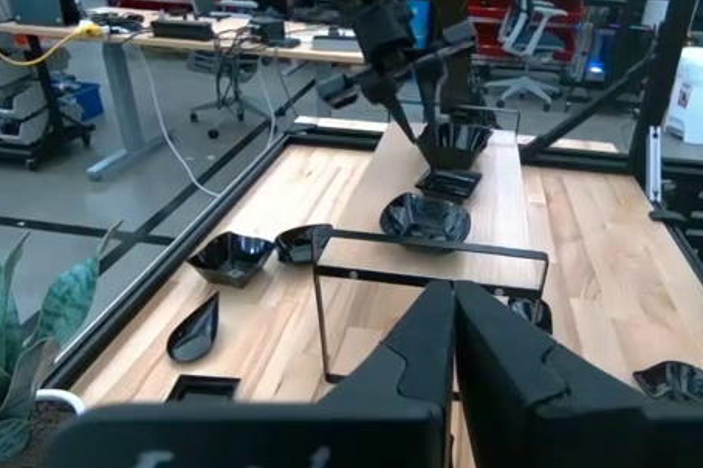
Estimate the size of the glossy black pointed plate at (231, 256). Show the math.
Real size ≈ 8.1 cm
Edges: (208, 281), (252, 237)
Size in the image = √((252 − 208)² + (281 − 237)²) = 62 px
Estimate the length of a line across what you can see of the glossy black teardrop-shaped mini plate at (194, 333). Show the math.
Real size ≈ 6.4 cm
Edges: (174, 358), (218, 314)
Size in the image = √((218 − 174)² + (358 − 314)²) = 62 px
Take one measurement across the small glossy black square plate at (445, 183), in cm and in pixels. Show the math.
Real size ≈ 6.4 cm
Edges: (417, 181), (474, 187)
Size in the image = √((474 − 417)² + (187 − 181)²) = 57 px
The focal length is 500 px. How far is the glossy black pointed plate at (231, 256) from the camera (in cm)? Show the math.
Depth = focal length × real size / size in the image = 500 × 8.1 / 62 = 65.3 cm
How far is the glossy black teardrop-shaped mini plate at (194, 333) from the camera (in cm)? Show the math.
Depth = focal length × real size / size in the image = 500 × 6.4 / 62 = 51.6 cm
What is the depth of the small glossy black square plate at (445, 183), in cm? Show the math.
Depth = focal length × real size / size in the image = 500 × 6.4 / 57 = 56.1 cm
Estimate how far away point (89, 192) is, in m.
2.529
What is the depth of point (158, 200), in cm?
251.0
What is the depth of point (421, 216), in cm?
47.2
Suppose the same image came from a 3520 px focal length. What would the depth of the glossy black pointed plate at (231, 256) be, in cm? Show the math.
Depth = focal length × real size / size in the image = 3520 × 8.1 / 62 = 459.9 cm
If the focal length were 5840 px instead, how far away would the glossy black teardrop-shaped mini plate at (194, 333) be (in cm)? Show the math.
Depth = focal length × real size / size in the image = 5840 × 6.4 / 62 = 602.8 cm
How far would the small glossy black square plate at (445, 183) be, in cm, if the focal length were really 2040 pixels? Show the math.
Depth = focal length × real size / size in the image = 2040 × 6.4 / 57 = 229.1 cm
